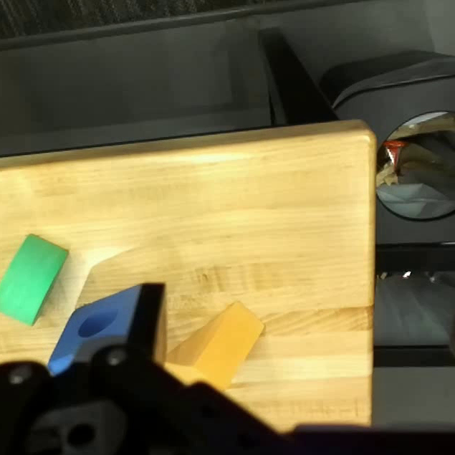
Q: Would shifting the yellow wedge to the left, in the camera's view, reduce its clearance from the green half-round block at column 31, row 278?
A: yes
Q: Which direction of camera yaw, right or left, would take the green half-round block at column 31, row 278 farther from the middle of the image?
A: right
